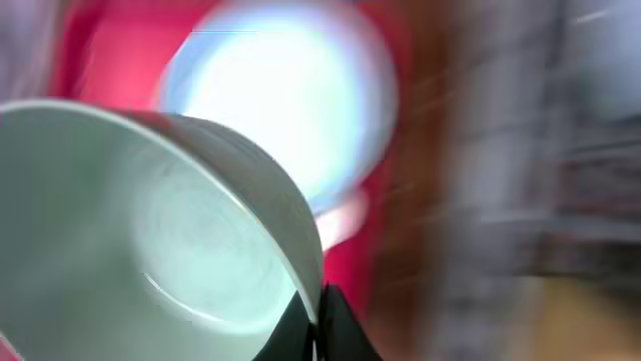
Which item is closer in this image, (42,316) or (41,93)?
(42,316)

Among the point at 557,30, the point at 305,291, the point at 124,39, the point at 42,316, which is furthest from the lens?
the point at 124,39

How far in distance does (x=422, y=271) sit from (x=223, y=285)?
0.182m

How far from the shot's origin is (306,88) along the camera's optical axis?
0.272m

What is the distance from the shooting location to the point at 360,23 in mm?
268

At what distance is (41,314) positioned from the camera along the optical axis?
0.114 meters

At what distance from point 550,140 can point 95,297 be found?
30.5cm

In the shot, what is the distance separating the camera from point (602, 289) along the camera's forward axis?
9.79 inches

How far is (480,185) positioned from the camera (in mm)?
261

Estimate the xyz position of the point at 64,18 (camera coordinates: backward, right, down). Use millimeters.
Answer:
(-289, -227, -145)

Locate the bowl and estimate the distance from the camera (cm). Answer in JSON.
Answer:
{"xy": [150, 231], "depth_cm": 13.4}

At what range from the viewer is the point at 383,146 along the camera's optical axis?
0.266m

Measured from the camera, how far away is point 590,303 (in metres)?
0.250

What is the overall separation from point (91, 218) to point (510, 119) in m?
0.281

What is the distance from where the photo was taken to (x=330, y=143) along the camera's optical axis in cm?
26.9

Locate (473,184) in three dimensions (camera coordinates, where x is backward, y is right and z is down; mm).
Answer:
(-261, 126, 3)

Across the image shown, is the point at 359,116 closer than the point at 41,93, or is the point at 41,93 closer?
the point at 359,116

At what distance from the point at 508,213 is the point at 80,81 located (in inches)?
15.38
